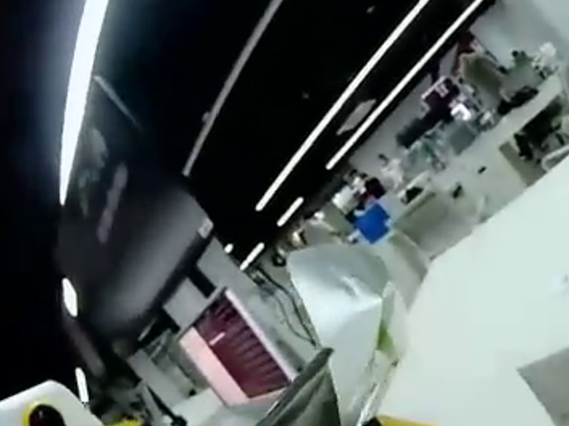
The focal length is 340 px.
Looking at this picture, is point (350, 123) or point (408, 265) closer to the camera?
point (408, 265)

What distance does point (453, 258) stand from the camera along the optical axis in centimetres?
99.2

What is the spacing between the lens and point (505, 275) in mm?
614

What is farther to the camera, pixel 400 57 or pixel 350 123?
pixel 350 123

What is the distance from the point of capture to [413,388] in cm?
54.4

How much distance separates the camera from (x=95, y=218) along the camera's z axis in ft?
2.04

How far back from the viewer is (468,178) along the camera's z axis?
84.38 inches

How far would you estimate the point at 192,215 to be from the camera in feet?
1.51

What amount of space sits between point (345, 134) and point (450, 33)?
2.89 m

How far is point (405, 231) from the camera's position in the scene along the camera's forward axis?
6.887 feet

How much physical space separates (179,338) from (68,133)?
61.95 inches

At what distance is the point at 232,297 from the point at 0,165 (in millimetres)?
2109

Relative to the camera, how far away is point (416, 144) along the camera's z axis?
5589 millimetres

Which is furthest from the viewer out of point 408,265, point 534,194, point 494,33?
point 494,33

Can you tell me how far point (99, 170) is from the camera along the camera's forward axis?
0.56 m

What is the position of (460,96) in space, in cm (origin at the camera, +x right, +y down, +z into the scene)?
(260.0, -183.7, 442.3)

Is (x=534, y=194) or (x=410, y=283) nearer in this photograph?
(x=534, y=194)

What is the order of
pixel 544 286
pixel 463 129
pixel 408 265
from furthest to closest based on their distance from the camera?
pixel 463 129
pixel 408 265
pixel 544 286

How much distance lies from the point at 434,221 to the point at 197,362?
1690mm

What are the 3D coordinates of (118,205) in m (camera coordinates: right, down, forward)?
(-0.292, -0.021, 0.558)

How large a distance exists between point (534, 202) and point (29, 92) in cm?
240.3

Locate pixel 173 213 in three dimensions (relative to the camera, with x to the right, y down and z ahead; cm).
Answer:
(-16.1, -0.2, 48.0)

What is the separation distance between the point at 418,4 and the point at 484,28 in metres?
1.84
